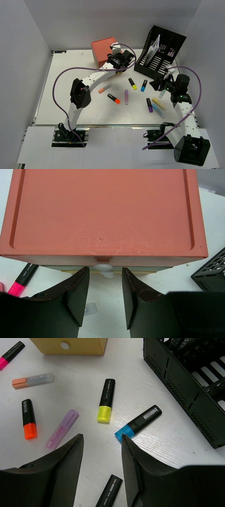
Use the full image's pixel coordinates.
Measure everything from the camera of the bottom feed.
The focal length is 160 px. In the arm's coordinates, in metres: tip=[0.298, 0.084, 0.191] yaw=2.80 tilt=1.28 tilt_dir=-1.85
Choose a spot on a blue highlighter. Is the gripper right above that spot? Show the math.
Blue highlighter: pixel (137, 423)
Spot straight below the gripper: (122, 462)
Error right in the image ≈ 0.034 m
Error up in the image ≈ 0.074 m
Image right, in the arm's axes = (cos(yaw), sin(yaw)) = (cos(2.80), sin(2.80)) = (-0.942, 0.335)
Image up, in the arm's axes = (-sin(yaw), cos(yaw)) = (-0.335, -0.942)
Move = error right × image right + error up × image up = 0.034 × (-0.942, 0.335) + 0.074 × (-0.335, -0.942) = (-0.057, -0.058) m
New position = tip + move = (0.298, 0.084) + (-0.057, -0.058) = (0.241, 0.026) m
Distance to move = √((-0.057)² + (-0.058)²) = 0.081 m
Lined up (within 0.02 m)? 0.081 ≥ 0.02, so no
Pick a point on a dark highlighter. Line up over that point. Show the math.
Dark highlighter: pixel (108, 493)
Spot straight below the gripper: (122, 462)
Error right in the image ≈ -0.026 m
Error up in the image ≈ -0.055 m
Image right, in the arm's axes = (cos(yaw), sin(yaw)) = (cos(2.80), sin(2.80)) = (-0.942, 0.335)
Image up, in the arm's axes = (-sin(yaw), cos(yaw)) = (-0.335, -0.942)
Move = error right × image right + error up × image up = -0.026 × (-0.942, 0.335) + (-0.055) × (-0.335, -0.942) = (0.043, 0.043) m
New position = tip + move = (0.298, 0.084) + (0.043, 0.043) = (0.341, 0.127) m
Distance to move = √(0.043² + 0.043²) = 0.061 m
Lined up to begin with (within 0.02 m)? 0.061 ≥ 0.02, so no
